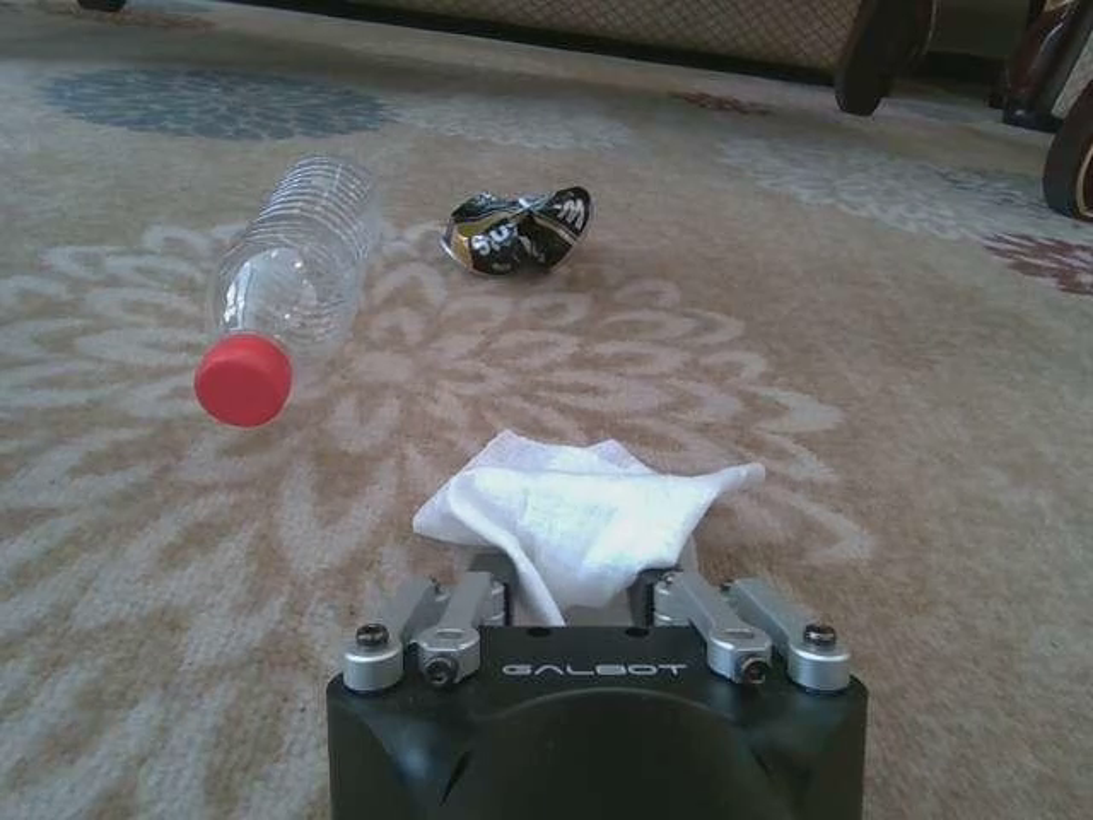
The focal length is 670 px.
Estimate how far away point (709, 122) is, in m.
1.052
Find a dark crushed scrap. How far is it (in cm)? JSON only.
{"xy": [516, 231], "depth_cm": 40.7}
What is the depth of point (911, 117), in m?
1.458
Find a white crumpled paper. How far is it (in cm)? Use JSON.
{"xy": [581, 515], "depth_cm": 21.6}
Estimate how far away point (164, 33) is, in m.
1.121
